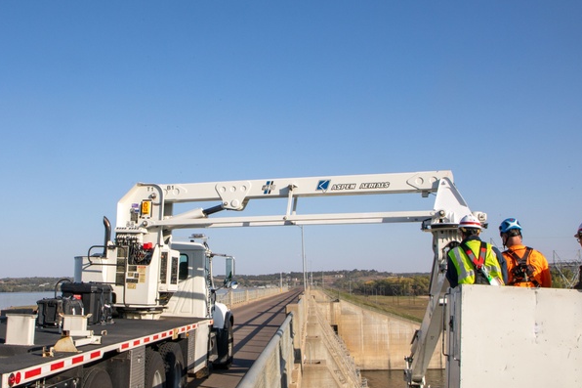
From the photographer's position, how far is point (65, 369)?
18.7 feet

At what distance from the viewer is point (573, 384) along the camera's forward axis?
5.35 metres

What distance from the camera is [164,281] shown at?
12035 millimetres

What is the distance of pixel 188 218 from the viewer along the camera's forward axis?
1195cm

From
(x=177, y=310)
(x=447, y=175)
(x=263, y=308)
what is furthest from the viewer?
(x=263, y=308)

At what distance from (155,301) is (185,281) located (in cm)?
191

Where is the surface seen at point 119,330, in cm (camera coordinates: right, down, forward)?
(-240, 192, 844)

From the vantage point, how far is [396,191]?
37.8ft

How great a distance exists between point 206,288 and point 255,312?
28.1 m

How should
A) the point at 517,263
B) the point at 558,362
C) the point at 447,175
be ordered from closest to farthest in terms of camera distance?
the point at 558,362 → the point at 517,263 → the point at 447,175

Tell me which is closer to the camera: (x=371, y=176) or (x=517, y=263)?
(x=517, y=263)

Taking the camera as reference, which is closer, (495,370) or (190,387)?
(495,370)

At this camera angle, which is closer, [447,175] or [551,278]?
[551,278]

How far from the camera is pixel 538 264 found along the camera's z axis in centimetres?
685

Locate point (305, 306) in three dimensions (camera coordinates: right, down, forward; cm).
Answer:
(65, 543, 2967)

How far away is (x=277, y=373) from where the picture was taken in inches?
289

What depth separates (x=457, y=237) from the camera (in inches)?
346

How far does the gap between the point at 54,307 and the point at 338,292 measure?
7313 cm

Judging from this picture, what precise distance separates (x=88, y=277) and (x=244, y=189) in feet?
11.2

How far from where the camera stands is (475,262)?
6447mm

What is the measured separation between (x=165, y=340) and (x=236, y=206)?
328 cm

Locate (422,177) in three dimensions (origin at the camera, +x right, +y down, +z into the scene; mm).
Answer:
(2378, -294, 11395)

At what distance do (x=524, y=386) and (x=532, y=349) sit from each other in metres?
0.33
